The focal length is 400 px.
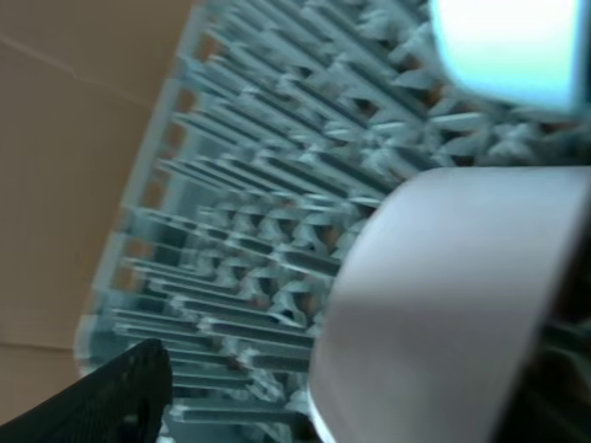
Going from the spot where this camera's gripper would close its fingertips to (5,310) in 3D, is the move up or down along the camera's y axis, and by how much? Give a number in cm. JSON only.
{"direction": "down", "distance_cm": 8.8}

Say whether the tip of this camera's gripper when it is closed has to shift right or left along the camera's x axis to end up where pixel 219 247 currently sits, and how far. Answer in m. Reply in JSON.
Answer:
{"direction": "left", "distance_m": 0.084}

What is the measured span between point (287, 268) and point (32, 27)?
1.626ft

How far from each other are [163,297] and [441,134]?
383 millimetres

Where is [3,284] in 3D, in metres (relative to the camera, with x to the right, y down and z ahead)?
(-0.395, 0.086, 0.553)

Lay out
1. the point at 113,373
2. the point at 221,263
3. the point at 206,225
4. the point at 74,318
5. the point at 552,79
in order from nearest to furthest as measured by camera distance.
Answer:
the point at 113,373 < the point at 552,79 < the point at 221,263 < the point at 206,225 < the point at 74,318

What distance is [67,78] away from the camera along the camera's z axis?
0.561 meters

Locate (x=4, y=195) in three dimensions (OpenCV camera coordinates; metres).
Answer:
(-0.385, -0.035, 0.541)

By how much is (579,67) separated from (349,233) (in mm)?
170

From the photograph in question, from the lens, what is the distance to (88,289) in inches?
23.98

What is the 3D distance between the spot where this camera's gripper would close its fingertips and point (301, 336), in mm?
196

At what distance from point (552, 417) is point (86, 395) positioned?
7.5 centimetres

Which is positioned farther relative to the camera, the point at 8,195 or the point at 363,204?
the point at 8,195

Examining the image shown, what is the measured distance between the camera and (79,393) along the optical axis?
6.8cm

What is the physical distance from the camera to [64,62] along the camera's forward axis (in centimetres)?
55.7

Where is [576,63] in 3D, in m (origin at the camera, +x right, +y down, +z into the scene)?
(0.092, -0.052, 0.125)

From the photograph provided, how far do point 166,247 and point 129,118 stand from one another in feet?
0.795

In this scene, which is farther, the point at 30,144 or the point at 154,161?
the point at 30,144

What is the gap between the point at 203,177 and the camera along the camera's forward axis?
1.636ft

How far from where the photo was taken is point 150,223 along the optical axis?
476 millimetres

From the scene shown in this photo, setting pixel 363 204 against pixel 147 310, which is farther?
pixel 147 310

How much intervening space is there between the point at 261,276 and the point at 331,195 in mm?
97

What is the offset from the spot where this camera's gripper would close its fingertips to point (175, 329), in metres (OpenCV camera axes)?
(-0.131, 0.082, 0.338)

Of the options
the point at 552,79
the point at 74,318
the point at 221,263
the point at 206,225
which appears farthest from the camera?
the point at 74,318

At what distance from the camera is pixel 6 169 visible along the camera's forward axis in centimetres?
54.0

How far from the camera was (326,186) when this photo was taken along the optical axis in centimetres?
30.9

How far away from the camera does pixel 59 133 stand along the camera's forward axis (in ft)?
1.856
